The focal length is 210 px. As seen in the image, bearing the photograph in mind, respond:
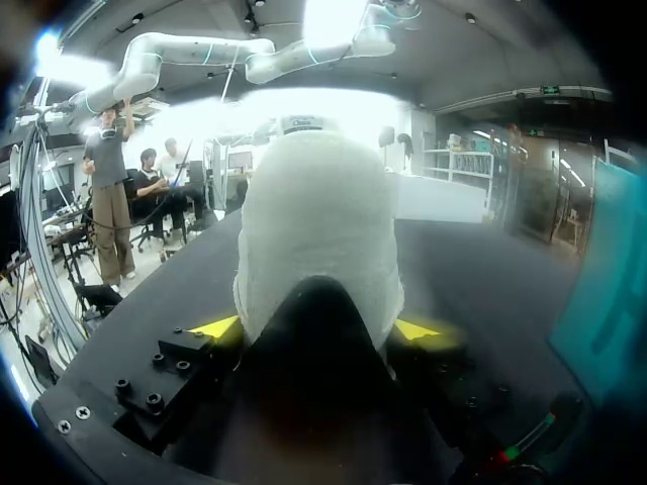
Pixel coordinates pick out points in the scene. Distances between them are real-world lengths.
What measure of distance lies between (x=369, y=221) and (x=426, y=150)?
5.358 meters

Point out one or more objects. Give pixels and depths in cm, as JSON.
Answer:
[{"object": "sneaker", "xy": [317, 222], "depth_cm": 7.3}]

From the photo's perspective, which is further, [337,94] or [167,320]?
[337,94]

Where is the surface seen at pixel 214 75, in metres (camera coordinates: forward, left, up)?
(3.178, 2.231, 3.737)

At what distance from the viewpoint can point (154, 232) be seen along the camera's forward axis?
7.144ft

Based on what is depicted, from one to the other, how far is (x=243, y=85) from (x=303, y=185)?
16.882 feet

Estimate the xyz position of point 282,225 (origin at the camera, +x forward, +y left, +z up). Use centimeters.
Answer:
(7.4, 1.2, 0.7)

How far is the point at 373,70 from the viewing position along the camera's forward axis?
3431 millimetres

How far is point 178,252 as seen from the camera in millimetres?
267

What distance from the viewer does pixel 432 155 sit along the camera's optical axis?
4.283m

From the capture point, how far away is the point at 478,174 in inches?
103.10

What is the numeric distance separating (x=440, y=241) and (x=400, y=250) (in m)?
0.095

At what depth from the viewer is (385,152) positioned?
4406 mm

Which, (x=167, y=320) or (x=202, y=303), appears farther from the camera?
(x=202, y=303)

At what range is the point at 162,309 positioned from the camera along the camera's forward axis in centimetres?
14.6

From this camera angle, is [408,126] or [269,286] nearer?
[269,286]

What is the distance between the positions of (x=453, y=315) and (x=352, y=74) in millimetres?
5297

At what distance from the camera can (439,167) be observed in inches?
160.44
